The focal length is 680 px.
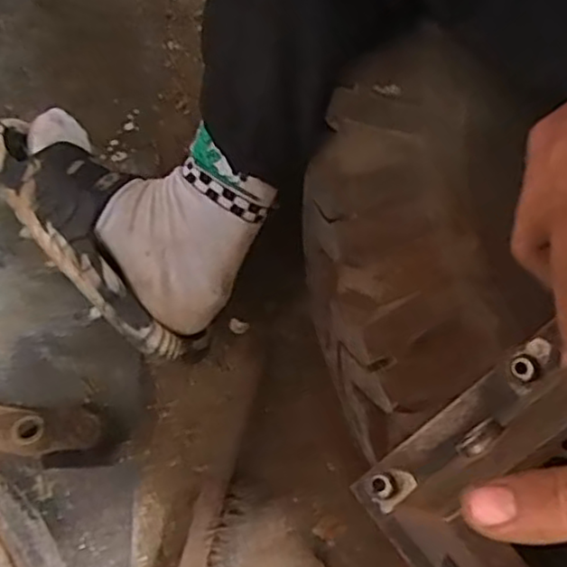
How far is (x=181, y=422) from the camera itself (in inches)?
23.88

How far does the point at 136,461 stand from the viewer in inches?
23.36

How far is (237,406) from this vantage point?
1.994 ft

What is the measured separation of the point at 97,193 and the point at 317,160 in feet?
0.58

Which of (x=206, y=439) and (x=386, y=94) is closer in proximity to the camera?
(x=386, y=94)

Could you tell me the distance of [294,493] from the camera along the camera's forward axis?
59.2cm

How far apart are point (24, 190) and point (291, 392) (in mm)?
284

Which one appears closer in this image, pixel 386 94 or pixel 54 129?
pixel 386 94

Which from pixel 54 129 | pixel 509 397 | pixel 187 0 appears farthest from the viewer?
pixel 187 0

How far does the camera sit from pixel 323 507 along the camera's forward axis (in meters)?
0.59

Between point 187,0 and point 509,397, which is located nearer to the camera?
point 509,397

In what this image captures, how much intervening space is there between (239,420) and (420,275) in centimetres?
24.0

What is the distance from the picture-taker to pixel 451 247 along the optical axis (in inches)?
17.24

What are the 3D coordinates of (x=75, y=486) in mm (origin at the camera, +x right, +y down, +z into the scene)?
(-179, 173, 585)

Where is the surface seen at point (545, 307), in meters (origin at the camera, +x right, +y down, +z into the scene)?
(0.152, 0.013, 0.415)

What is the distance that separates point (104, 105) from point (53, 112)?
0.355 feet

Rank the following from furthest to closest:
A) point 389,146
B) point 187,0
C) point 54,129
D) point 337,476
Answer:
1. point 187,0
2. point 337,476
3. point 54,129
4. point 389,146

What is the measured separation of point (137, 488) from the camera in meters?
0.59

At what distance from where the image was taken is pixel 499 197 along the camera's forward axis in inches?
17.16

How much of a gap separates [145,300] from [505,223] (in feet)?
0.90

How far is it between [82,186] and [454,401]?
1.056 ft

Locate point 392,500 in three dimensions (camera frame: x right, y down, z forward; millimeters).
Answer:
(62, 125, 412)

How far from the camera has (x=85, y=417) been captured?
56.0 centimetres
